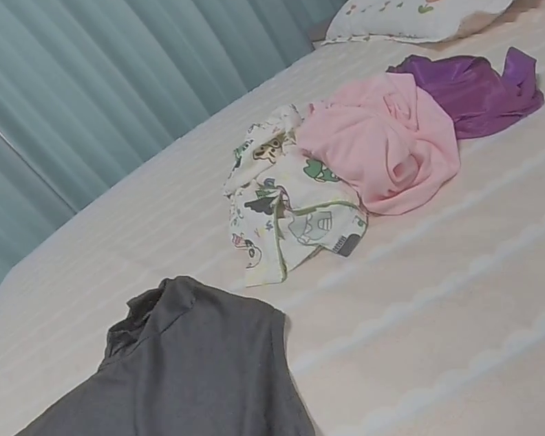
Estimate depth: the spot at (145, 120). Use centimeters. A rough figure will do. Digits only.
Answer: 157
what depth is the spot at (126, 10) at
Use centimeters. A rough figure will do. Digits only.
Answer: 138
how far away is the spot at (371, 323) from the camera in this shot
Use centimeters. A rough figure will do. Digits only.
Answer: 29
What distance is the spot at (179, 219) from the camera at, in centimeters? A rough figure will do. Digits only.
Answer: 67
